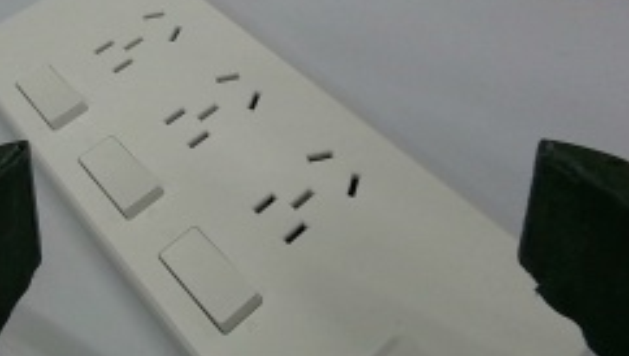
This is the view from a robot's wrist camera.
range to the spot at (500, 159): 209 millimetres
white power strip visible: Yes
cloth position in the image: Not in view
